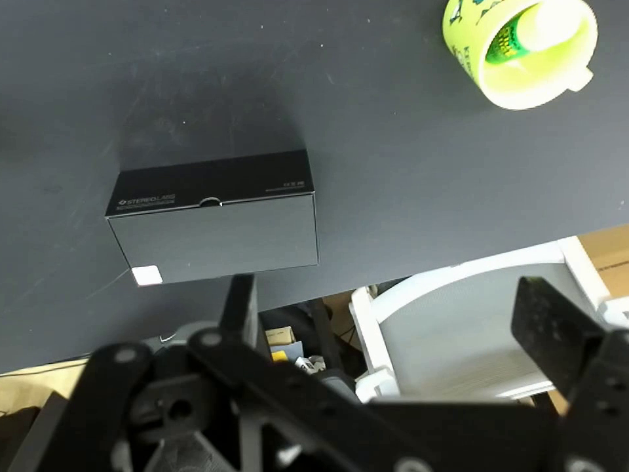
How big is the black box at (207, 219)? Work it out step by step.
Physical size ≈ 19.7 cm
Edges: (112, 231), (314, 207)
Apparent size = √((314 - 112)² + (231 - 207)²) = 203 px
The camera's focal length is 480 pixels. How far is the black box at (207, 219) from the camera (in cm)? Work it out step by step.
Distance = focal length · physical size / apparent size = 480 · 19.7 / 203 = 46.6 cm
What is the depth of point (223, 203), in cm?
45.7
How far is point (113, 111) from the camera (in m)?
0.47
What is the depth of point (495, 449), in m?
0.08
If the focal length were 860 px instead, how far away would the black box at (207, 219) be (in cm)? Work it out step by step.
Distance = focal length · physical size / apparent size = 860 · 19.7 / 203 = 83.5 cm
